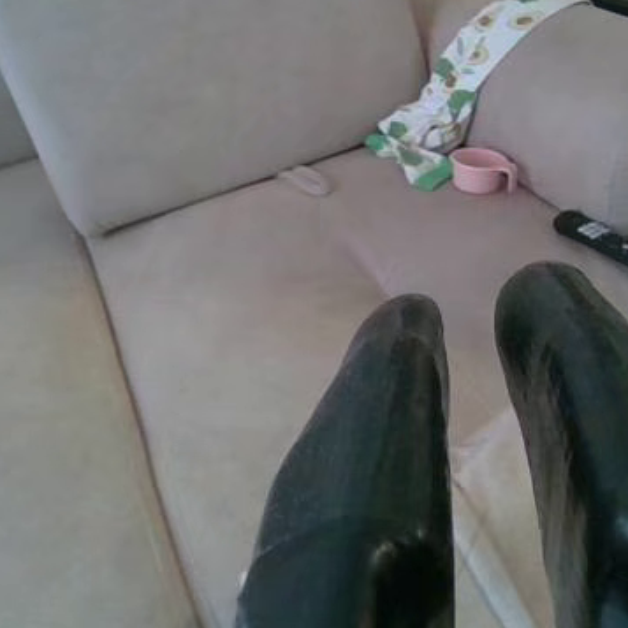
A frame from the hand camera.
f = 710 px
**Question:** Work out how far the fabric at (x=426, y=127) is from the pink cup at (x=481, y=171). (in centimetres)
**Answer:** 15.6 centimeters

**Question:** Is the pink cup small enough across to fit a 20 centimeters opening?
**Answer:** Yes

